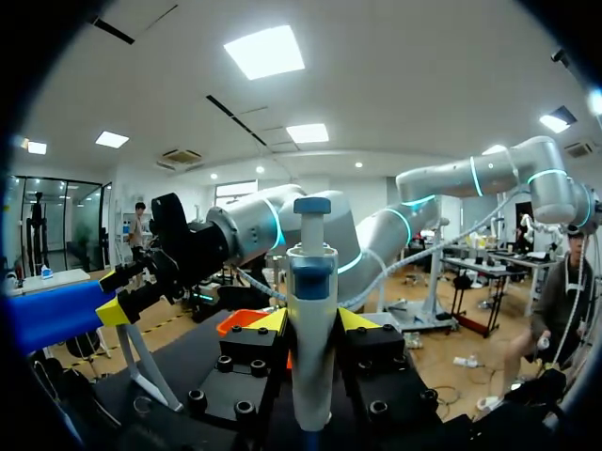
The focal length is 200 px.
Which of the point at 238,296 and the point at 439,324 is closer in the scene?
the point at 238,296

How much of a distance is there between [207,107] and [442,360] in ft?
12.26

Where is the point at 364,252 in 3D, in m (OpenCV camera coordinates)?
(0.078, 0.025, 0.284)

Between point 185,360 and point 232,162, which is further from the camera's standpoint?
point 232,162

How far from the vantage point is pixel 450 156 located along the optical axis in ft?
10.59

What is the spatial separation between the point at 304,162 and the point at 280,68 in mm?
2866

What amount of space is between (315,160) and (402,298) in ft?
10.60

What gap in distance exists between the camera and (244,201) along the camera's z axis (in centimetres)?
28.7

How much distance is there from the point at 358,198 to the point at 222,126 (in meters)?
3.81

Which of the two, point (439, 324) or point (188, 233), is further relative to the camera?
point (439, 324)

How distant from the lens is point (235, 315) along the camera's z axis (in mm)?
531

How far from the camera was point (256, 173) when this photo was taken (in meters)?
4.92

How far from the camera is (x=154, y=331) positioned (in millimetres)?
1457

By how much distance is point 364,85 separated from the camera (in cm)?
167.9

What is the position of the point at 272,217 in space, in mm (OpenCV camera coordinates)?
(-57, -27, 295)

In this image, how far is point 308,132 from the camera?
112.68 inches

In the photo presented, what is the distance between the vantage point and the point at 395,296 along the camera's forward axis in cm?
297.5
